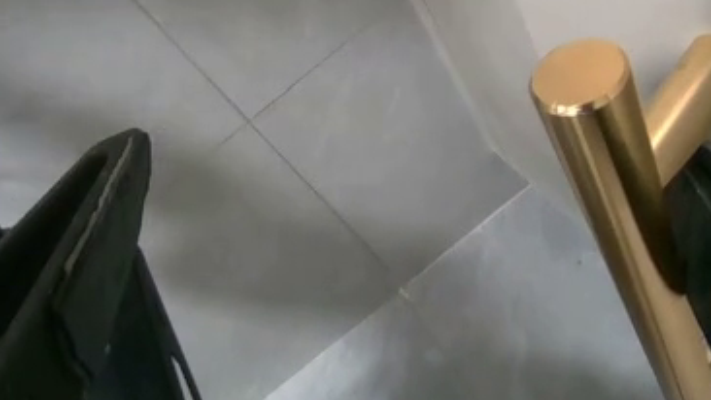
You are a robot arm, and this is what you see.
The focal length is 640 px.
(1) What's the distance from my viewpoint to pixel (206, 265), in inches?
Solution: 29.6 inches.
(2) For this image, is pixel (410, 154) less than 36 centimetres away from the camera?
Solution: No.
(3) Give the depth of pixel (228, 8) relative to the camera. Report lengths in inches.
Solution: 21.9 inches.
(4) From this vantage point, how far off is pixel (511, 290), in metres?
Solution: 0.863 metres.
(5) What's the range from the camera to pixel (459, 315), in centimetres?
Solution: 88.4 centimetres.
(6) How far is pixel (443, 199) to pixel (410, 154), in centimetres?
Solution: 10.1 centimetres.
